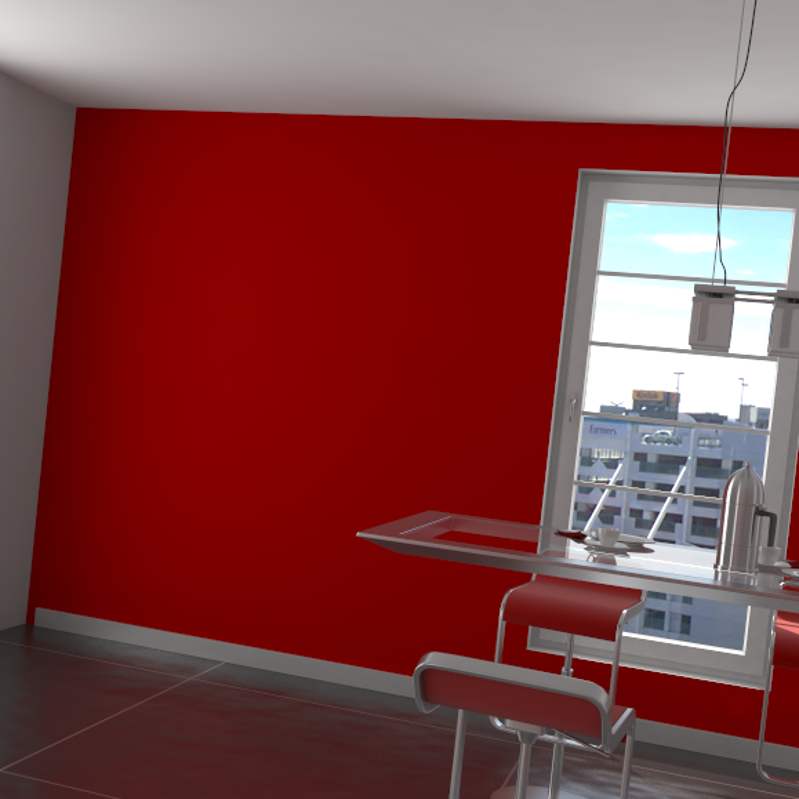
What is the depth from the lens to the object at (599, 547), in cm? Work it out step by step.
Edges: (584, 542), (629, 550)
Real size across the line of sight ≈ 12.8 cm
Size in pixels = √((629 − 584)² + (550 − 542)²) = 46 px
Focal length ≈ 1220 px
Distance = focal length × real size / size in pixels = 1220 × 12.8 / 46 = 339.5 cm
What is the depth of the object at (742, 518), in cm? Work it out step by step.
Edges: (750, 462), (737, 572)
Real size across the line of sight ≈ 29.1 cm
Size in pixels = √((750 − 737)² + (572 − 462)²) = 111 px
Distance = focal length × real size / size in pixels = 1220 × 29.1 / 111 = 319.8 cm
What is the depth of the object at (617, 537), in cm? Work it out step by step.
Edges: (570, 536), (651, 540)
Real size across the line of sight ≈ 23.8 cm
Size in pixels = √((651 − 570)² + (540 − 536)²) = 81 px
Distance = focal length × real size / size in pixels = 1220 × 23.8 / 81 = 358.5 cm
